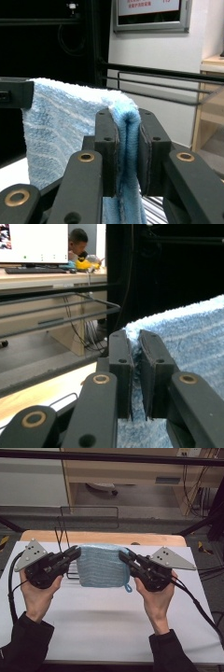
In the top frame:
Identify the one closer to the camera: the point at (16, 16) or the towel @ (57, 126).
Looks like the towel @ (57, 126).

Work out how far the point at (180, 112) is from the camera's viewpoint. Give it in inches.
The camera is 61.4 in from the point at (180, 112).

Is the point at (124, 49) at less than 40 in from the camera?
No

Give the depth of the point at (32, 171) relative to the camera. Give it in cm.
It's about 19.2 cm away.

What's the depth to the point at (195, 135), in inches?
The depth is 60.9 in.

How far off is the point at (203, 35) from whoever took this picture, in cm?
The point at (203, 35) sits about 127.6 cm away.

